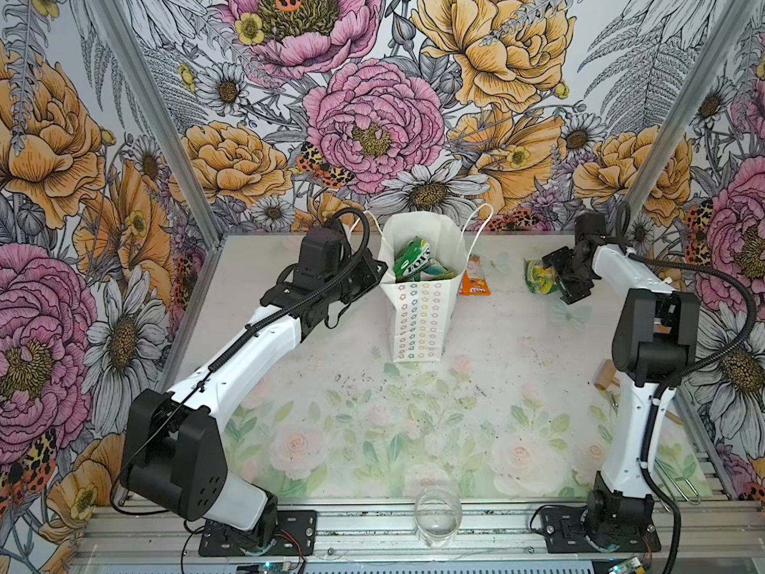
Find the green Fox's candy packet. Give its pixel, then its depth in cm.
(434, 269), 89.4 cm
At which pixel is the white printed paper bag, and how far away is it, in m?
(420, 312), 0.853 m
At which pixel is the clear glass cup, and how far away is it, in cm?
(437, 507), 78.6 cm
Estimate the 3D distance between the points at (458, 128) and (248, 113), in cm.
49.9
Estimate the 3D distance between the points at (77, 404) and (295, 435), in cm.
39.0
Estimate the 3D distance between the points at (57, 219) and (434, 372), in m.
0.76
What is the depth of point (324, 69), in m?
0.91
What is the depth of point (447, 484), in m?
0.81
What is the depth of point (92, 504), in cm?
77.8
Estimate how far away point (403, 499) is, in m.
0.80
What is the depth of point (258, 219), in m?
1.24
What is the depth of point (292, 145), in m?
1.05
